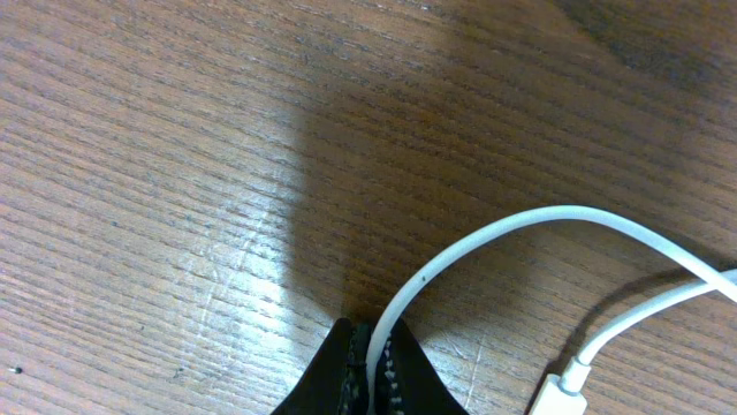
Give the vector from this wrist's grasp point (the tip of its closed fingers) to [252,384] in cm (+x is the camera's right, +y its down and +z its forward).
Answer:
(-3.2, 1.6, 0.9)

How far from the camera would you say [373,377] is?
0.273ft

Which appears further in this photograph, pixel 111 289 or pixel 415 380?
pixel 111 289

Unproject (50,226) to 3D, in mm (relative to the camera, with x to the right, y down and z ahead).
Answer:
(-84, 5, 97)

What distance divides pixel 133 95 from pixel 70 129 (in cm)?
1.9

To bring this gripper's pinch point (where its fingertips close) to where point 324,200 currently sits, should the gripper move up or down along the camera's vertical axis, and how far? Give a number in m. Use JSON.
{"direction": "up", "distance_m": 0.036}

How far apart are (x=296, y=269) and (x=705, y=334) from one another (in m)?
0.100

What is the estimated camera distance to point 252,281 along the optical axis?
0.096 m

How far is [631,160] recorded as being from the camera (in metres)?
0.080

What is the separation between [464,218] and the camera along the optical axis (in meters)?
0.086

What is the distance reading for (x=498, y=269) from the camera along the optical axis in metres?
0.089

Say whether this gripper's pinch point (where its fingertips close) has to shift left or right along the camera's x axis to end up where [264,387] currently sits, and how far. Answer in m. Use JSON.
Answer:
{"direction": "left", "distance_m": 0.029}

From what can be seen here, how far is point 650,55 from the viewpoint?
7.4 centimetres

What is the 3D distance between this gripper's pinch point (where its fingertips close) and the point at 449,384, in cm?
2.6

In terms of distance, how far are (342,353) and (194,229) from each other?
4.9 cm

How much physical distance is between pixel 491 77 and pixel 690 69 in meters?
0.039

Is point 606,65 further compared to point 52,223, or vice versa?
point 52,223

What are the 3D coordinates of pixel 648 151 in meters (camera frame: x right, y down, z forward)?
(0.059, -0.012, 0.079)

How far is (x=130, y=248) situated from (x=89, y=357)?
0.131 feet

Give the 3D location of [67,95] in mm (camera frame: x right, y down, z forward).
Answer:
(-72, -27, 87)

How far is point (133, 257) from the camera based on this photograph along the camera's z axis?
0.097 m

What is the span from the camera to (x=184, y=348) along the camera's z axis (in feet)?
0.340

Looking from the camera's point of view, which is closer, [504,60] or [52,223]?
[504,60]

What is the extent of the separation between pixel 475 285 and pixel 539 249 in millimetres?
17

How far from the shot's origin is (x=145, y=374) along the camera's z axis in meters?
0.107
